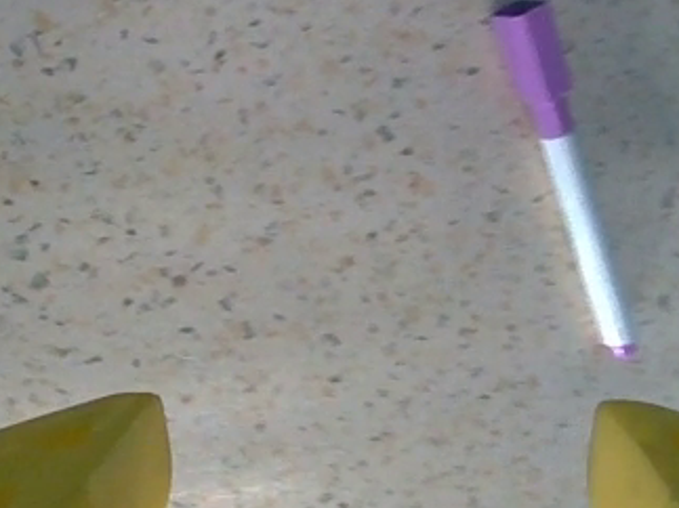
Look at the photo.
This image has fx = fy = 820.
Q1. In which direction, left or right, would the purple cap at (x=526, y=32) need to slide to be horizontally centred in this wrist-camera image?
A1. Left.

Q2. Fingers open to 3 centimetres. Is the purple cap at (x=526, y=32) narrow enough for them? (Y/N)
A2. Y.

